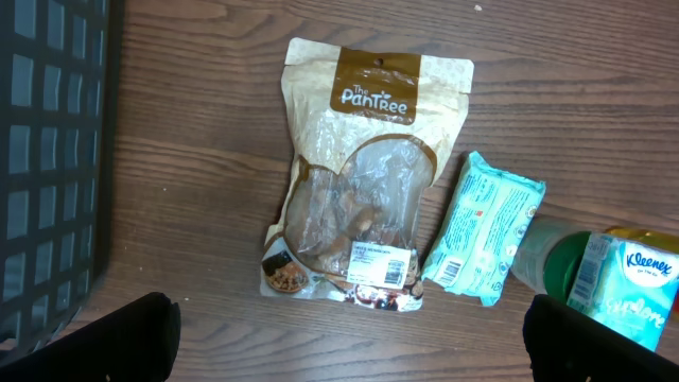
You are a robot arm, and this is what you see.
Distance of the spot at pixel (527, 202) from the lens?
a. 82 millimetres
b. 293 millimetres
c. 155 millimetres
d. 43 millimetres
b
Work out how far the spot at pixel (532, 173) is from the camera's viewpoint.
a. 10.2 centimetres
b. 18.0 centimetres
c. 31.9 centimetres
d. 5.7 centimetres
c
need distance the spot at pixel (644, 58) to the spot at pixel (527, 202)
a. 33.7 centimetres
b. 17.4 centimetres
b
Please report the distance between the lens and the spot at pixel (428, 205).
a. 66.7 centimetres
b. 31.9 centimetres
b
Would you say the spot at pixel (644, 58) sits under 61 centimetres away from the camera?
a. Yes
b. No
a
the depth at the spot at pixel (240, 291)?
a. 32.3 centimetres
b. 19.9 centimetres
a
